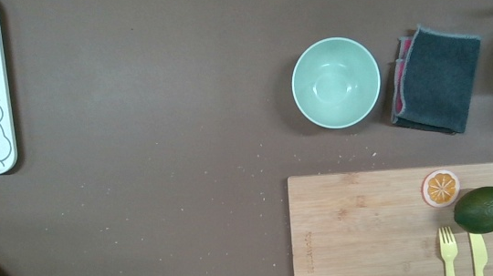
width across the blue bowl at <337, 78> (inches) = 5
